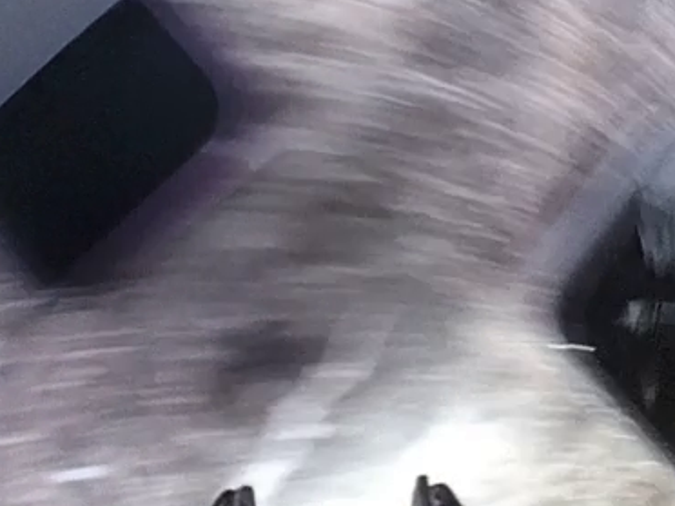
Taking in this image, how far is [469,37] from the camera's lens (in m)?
0.150

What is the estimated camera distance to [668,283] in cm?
15.7

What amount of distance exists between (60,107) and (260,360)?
7.8cm

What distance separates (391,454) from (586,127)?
99mm

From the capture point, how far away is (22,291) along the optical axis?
141mm

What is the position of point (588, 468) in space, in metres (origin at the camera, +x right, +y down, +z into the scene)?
(0.070, 0.062, 0.159)

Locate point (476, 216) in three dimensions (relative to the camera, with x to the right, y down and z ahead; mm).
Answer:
(34, -9, 152)

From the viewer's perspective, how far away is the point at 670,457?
16.2cm

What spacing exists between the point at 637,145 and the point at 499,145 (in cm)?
4.2

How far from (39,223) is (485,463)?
12.8cm

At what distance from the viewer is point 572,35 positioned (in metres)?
0.153

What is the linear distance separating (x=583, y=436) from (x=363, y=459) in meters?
0.061

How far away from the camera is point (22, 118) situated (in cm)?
13.8

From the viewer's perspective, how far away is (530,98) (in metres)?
0.152

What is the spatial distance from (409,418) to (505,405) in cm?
2.6

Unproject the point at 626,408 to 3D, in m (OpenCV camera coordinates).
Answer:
(0.080, 0.045, 0.158)

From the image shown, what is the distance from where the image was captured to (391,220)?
0.150 metres

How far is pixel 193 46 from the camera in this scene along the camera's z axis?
0.143 m
